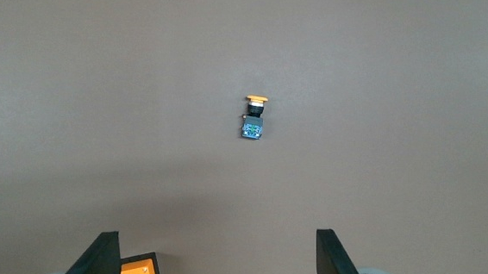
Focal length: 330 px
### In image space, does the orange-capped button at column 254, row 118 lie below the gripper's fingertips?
no

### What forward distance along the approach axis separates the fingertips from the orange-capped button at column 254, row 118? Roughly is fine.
442 mm

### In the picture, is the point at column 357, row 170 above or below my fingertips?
above

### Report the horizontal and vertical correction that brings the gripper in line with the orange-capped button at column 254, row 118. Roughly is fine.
42 mm to the right; 3 mm up

